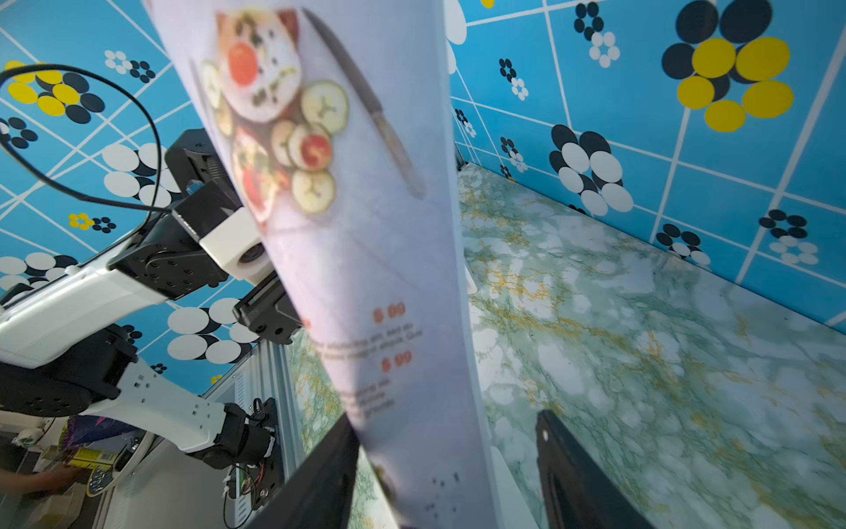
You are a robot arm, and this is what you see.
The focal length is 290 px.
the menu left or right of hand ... left
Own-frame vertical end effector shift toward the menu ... up
